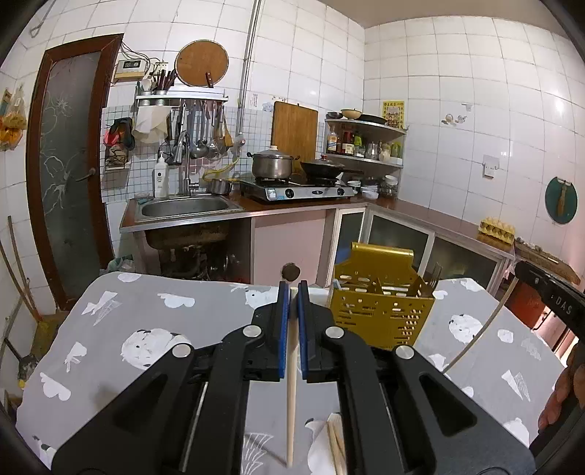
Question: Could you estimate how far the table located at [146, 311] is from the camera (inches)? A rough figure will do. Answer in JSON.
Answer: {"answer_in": 13}

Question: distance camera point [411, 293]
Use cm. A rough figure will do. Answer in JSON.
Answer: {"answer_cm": 33}

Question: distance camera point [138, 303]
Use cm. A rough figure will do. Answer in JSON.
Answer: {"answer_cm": 35}

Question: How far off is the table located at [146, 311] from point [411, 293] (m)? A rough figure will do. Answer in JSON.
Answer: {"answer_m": 0.47}

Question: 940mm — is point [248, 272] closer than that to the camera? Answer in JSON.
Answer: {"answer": false}

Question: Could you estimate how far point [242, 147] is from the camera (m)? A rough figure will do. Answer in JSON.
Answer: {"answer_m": 1.45}

